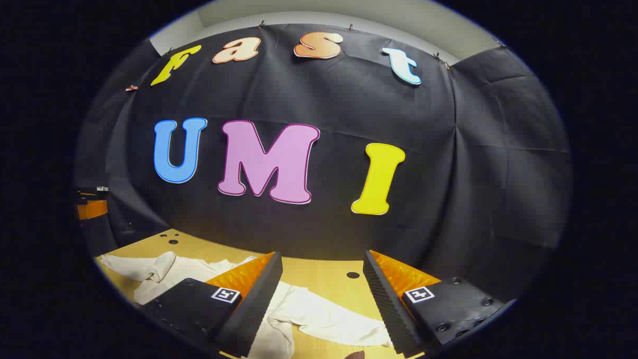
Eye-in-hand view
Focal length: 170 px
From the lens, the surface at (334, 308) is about 36.9 centimeters away.
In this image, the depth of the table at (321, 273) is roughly 59.0 centimeters.
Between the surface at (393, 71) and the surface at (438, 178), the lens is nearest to the surface at (393, 71).
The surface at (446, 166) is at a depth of 59.5 centimeters.
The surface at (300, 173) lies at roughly 59.1 centimeters from the camera.
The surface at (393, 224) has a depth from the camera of 65.9 centimeters.
